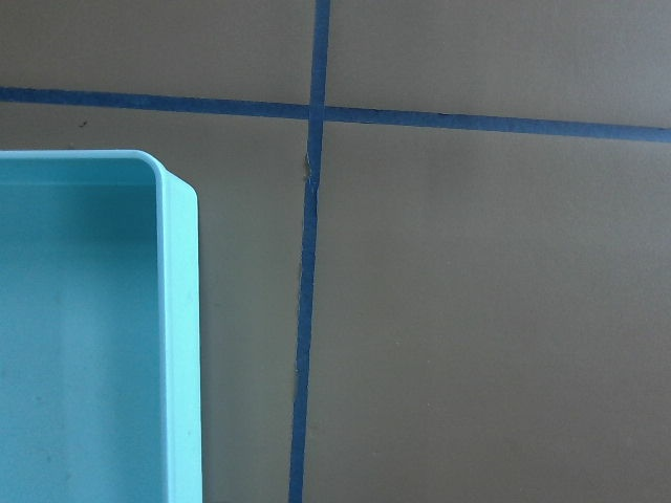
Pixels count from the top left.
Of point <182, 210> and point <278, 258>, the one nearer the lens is point <182, 210>.
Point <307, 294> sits 351 mm from the camera.
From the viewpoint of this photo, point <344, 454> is 360 mm away.
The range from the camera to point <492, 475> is 364 mm.
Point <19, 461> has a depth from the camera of 348 mm.
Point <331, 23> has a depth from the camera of 339 mm.
